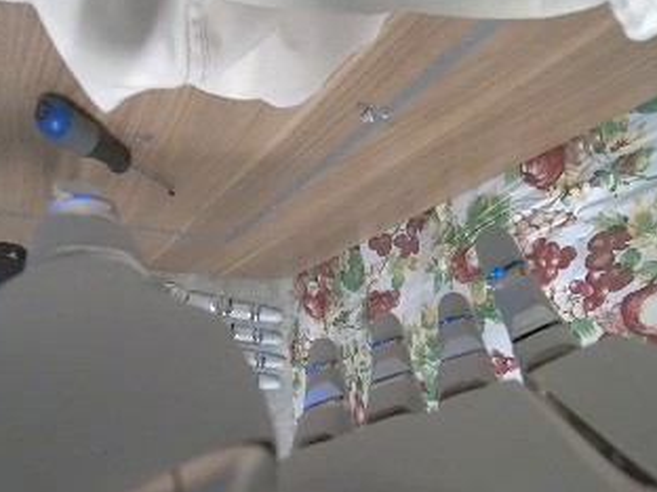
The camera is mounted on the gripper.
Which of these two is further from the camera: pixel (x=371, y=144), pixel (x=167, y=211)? pixel (x=167, y=211)
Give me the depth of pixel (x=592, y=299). 0.586 m
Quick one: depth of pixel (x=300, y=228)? 0.794 m
